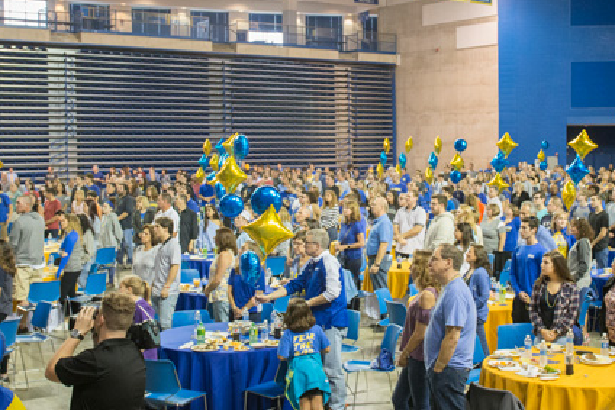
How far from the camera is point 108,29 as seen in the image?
24.5 meters

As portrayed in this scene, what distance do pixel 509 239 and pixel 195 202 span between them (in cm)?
579

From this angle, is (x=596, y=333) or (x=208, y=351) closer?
(x=208, y=351)

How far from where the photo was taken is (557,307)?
6842 mm

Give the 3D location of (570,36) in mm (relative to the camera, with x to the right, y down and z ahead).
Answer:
(8489, -5424, 25679)

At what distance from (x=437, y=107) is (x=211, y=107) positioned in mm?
8157

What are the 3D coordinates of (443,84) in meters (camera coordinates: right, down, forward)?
(4.81, -4.27, 28.68)

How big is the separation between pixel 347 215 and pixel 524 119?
1795 centimetres

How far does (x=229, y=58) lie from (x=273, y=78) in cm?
171

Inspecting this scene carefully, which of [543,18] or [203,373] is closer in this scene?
[203,373]

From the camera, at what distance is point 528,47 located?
85.8ft

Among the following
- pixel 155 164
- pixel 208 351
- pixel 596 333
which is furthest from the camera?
pixel 155 164

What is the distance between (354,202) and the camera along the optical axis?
387 inches

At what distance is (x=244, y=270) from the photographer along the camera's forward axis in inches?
316

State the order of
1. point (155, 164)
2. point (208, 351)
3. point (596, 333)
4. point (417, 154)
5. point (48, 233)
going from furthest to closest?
point (417, 154), point (155, 164), point (48, 233), point (596, 333), point (208, 351)

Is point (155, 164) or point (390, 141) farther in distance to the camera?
point (390, 141)

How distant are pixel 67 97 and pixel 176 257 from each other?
16.9m

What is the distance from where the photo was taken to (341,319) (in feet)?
24.4

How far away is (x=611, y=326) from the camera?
6.63 metres

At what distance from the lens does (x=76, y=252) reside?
10334mm

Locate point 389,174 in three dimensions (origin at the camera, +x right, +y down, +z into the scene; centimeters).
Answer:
(206, -77, 2051)

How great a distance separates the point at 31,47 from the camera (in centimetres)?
2322

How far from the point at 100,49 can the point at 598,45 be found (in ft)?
50.5
